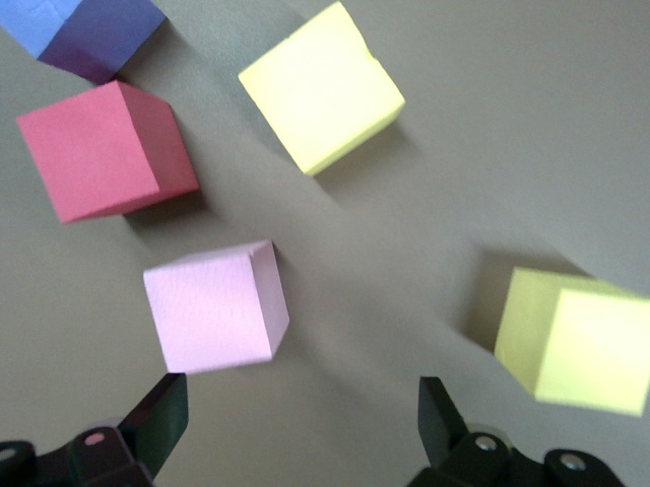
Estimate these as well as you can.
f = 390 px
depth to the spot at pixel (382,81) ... 19.4 cm
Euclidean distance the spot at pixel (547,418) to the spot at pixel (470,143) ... 20.6 cm
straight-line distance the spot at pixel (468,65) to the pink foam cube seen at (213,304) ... 21.3 cm
